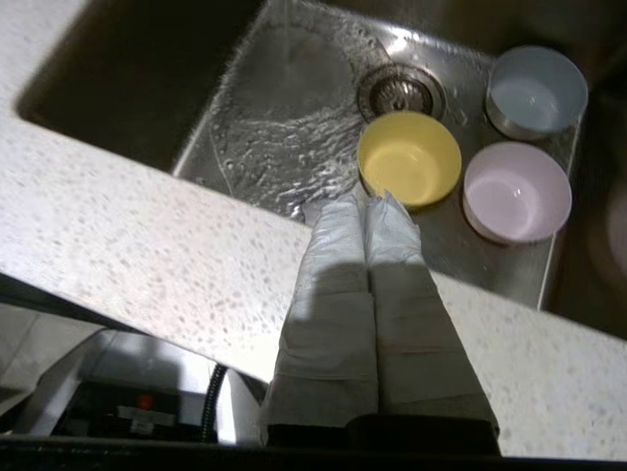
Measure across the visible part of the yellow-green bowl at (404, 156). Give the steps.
Actual span ~ 12.3 cm
Endpoints: (359, 138), (459, 179)
Apparent span = sqrt((459 - 359)**2 + (179 - 138)**2) = 108 px
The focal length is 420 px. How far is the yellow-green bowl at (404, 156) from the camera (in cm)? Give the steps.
Depth = focal length * actual span / apparent span = 420 * 12.3 / 108 = 47.8 cm
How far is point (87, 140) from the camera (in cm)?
37.4
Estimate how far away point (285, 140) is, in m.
0.536
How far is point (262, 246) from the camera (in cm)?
26.4
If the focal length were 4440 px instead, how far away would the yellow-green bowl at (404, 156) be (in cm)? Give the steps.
Depth = focal length * actual span / apparent span = 4440 * 12.3 / 108 = 505.7 cm
